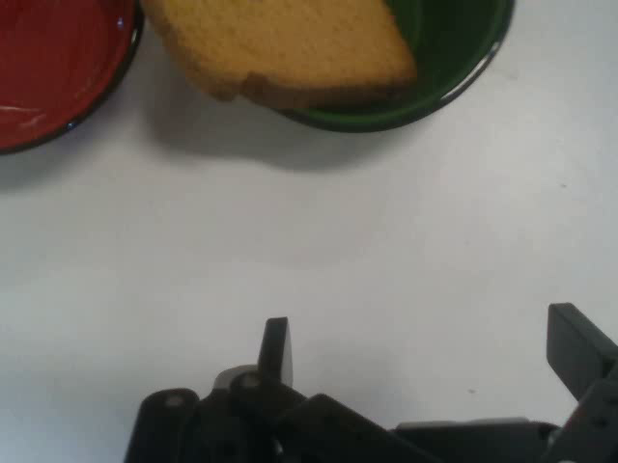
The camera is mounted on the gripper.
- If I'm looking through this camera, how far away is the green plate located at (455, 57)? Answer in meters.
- The depth is 0.291 meters.
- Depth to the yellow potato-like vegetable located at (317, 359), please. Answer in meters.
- I can't tell, because I don't see any yellow potato-like vegetable.
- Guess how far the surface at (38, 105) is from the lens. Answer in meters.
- Roughly 0.327 meters from the viewpoint.
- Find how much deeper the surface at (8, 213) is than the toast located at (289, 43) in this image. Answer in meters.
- My estimate is 0.076 meters.
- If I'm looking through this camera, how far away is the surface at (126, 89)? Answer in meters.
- Close to 0.339 meters.
